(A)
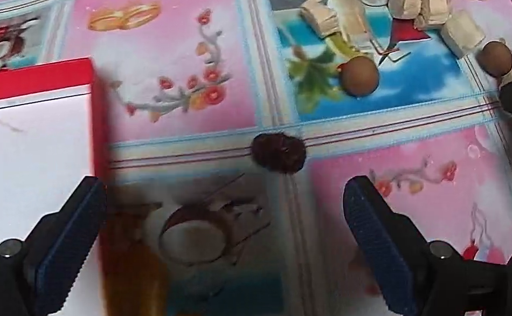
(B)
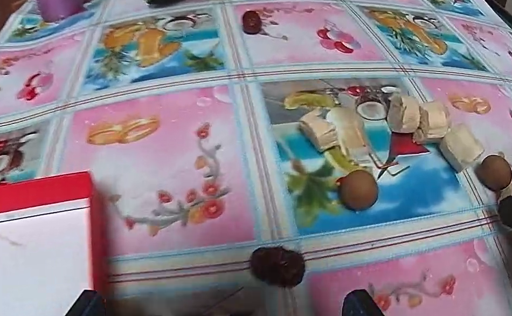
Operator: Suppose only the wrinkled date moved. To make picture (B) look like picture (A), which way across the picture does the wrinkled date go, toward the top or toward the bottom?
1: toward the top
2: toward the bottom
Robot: 1: toward the top
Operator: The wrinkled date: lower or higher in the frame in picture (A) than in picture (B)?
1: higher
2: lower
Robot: 1: higher
